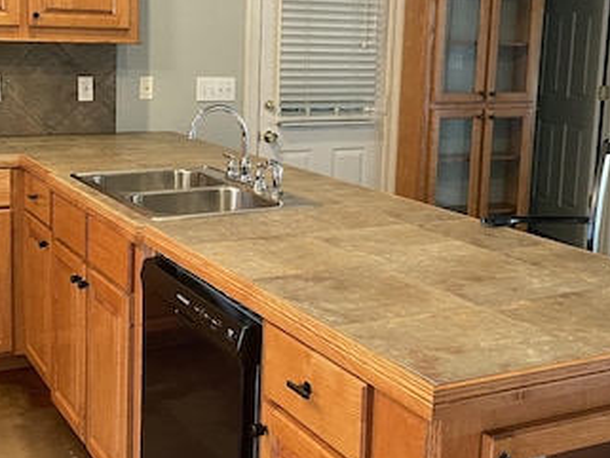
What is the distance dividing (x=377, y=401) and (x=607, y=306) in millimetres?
516

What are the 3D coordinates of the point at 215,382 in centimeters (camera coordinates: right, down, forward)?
(-19, 32, 185)

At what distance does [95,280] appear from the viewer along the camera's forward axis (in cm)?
251

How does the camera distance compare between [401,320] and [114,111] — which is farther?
[114,111]

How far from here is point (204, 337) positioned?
1.86m

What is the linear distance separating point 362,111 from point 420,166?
417mm

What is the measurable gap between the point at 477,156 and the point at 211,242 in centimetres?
300

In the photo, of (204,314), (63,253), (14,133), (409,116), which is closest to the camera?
(204,314)

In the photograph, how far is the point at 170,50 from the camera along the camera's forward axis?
403cm

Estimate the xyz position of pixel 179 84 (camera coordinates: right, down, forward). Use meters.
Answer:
(-0.59, -0.68, 4.09)

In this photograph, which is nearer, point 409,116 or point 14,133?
point 14,133

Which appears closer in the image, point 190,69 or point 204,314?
point 204,314

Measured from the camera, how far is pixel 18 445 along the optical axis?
2954mm

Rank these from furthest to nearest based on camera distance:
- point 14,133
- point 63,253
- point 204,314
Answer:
point 14,133 → point 63,253 → point 204,314

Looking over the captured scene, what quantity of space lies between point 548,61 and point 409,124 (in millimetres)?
1943

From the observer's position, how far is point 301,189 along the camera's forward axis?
2767mm

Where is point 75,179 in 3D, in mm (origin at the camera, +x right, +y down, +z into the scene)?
(-738, -158, 2780)

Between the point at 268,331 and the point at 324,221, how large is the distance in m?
0.67

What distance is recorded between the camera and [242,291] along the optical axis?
1.72 m

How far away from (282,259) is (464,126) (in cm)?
305

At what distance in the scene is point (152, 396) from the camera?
7.05ft

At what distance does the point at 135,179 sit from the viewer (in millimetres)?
3007

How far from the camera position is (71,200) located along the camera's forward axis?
8.78ft
